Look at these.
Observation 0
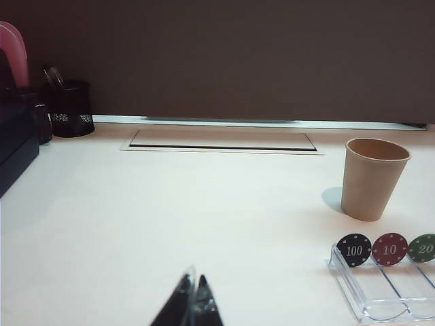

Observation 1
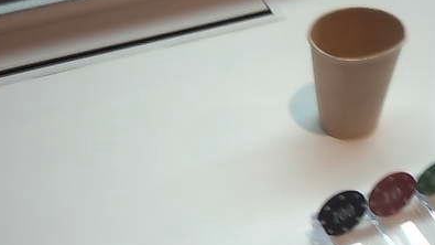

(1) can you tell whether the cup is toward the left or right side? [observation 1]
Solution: right
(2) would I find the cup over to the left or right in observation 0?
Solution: right
